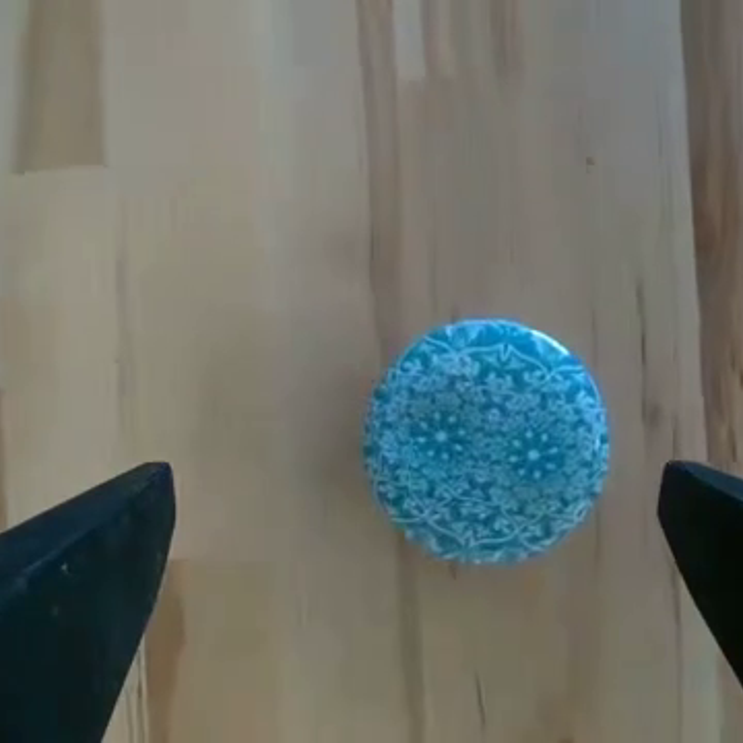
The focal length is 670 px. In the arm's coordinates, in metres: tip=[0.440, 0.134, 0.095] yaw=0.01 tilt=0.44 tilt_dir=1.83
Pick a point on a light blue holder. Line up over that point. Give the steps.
Light blue holder: at (486, 424)
Spot straight below the gripper: (436, 465)
Error right in the picture ≈ 0.012 m
Error up in the picture ≈ 0.010 m
Picture right, in the arm's axes = (cos(yaw), sin(yaw)) = (cos(0.01), sin(0.01)) = (1.000, 0.010)
Picture up, in the arm's axes = (-sin(yaw), cos(yaw)) = (-0.010, 1.000)
Move = error right × picture right + error up × picture up = 0.012 × (1.000, 0.010) + 0.010 × (-0.010, 1.000) = (0.012, 0.010) m
New position = tip + move = (0.440, 0.134) + (0.012, 0.010) = (0.452, 0.144) m
Length of the move = √(0.012² + 0.010²) = 0.016 m
Lined up before the move (within 0.02 m)? 0.016 < 0.02, so yes
